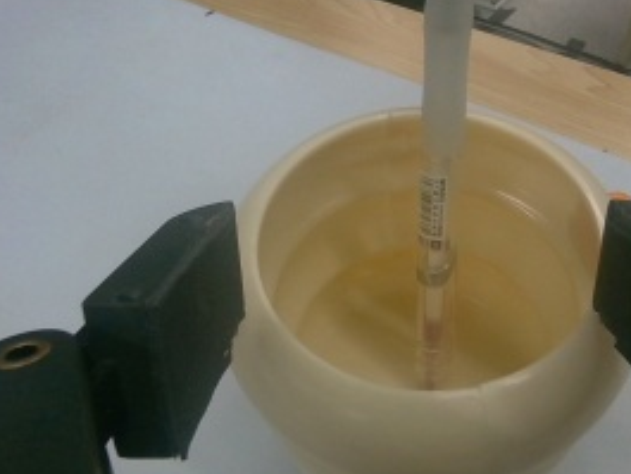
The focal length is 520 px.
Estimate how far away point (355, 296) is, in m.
0.204
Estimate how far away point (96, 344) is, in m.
0.068
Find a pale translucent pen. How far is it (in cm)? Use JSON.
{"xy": [448, 1], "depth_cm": 11.4}
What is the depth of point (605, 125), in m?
0.312
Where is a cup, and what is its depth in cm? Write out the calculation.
Pixel: (413, 456)
Edge pixels: (247, 312), (599, 320)
Apparent span = sqrt((599 - 247)^2 + (320 - 312)^2) = 352 px
Actual span ≈ 6.4 cm
Depth = focal length * actual span / apparent span = 520 * 6.4 / 352 = 9.5 cm
